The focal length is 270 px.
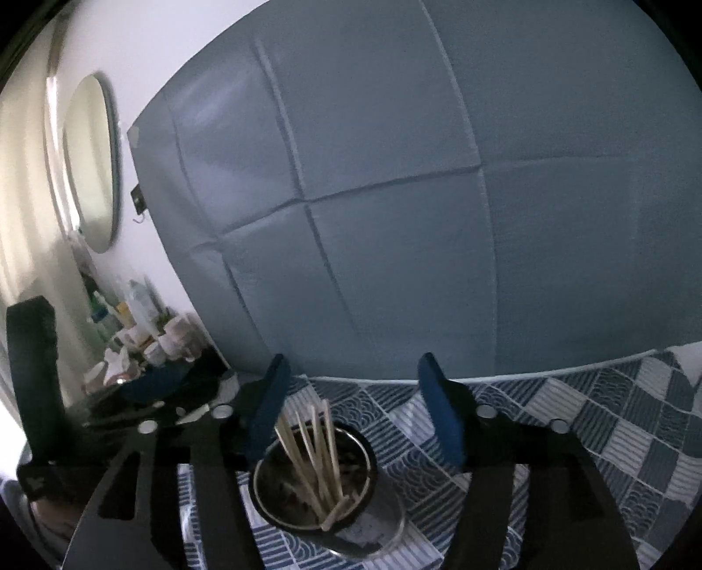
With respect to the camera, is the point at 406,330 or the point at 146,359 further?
the point at 146,359

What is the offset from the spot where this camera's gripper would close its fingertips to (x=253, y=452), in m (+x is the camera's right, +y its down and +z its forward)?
(-0.030, 0.012, -0.062)

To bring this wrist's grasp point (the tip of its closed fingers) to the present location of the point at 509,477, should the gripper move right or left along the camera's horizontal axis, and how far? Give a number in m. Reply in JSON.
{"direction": "right", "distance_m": 0.039}

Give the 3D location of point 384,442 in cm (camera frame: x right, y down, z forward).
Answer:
(5.0, 21.5, 34.3)

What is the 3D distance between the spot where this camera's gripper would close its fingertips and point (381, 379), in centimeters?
34.3

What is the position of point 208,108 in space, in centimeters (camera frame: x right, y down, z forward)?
(-20.6, -27.0, 28.8)

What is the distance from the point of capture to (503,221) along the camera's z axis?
0.252 meters

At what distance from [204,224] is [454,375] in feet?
1.577

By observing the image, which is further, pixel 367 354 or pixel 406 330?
pixel 367 354

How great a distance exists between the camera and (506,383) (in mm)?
352

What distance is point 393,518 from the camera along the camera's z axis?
0.192 meters

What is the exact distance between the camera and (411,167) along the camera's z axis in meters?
0.258

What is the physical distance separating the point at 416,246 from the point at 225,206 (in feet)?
0.934

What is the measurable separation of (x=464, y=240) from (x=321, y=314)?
233 millimetres

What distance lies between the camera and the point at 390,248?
0.315 m

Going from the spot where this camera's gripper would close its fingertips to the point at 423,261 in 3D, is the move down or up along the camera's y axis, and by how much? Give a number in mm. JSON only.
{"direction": "up", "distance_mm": 73}

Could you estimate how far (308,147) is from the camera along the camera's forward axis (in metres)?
0.283

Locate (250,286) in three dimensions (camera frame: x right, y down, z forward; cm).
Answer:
(-16.6, -1.0, 43.5)

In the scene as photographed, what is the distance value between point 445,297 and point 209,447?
0.311m

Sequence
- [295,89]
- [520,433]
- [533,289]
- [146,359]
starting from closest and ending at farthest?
1. [520,433]
2. [295,89]
3. [533,289]
4. [146,359]

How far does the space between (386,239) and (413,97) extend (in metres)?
0.167

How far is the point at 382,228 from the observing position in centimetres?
30.5

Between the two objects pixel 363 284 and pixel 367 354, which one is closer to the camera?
pixel 363 284

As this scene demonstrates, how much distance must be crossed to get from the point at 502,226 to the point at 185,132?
474 mm

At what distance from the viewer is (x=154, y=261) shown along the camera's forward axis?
52.2cm

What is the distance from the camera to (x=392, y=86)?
218mm

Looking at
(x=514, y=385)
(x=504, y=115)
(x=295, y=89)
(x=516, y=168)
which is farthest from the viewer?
(x=514, y=385)
